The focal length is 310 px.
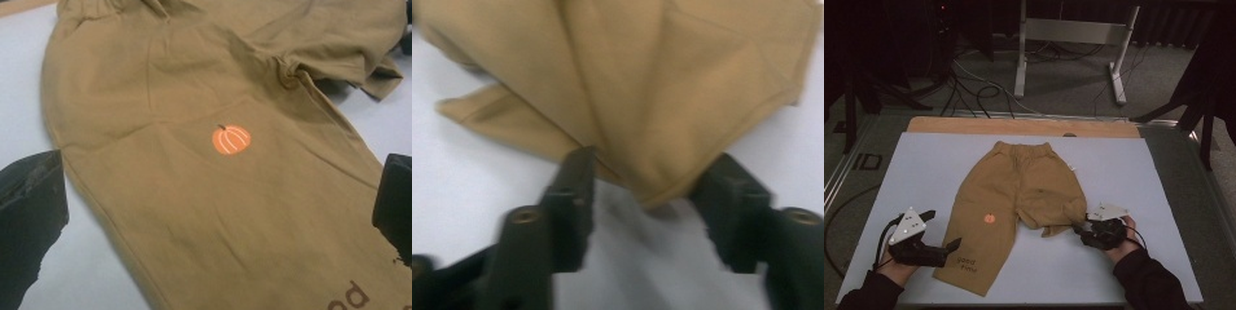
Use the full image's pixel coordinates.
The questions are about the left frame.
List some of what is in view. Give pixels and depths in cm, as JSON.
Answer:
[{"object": "cloth", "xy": [210, 218], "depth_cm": 17.8}]

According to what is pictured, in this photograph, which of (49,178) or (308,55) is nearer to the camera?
(49,178)

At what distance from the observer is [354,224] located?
0.600ft

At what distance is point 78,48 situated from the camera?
28.1cm

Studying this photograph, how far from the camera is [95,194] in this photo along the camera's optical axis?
7.17 inches

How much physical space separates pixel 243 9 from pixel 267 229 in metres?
0.281

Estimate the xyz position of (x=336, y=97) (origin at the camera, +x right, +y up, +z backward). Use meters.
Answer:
(0.108, 0.048, -0.265)

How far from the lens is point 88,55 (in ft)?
0.903

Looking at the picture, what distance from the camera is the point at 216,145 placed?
216 mm

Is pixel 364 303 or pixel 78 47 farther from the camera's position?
pixel 78 47

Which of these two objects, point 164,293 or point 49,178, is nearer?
point 49,178

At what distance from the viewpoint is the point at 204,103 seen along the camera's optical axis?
0.243 metres

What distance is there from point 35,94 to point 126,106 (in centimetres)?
7.8

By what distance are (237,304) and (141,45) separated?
221 mm

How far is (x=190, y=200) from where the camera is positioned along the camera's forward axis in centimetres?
18.5

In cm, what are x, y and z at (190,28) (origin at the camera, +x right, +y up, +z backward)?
(-1.5, 11.5, -28.4)

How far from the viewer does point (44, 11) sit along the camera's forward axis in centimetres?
34.8

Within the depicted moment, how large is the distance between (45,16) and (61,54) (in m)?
0.106
